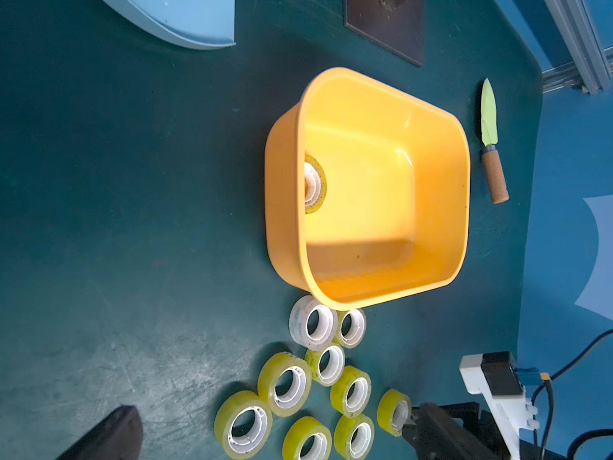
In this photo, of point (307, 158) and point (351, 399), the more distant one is point (351, 399).
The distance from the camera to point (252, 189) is 232 millimetres.
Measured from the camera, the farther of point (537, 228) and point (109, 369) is point (537, 228).
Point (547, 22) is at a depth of 558 millimetres.
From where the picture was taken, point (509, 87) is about 573 millimetres away.
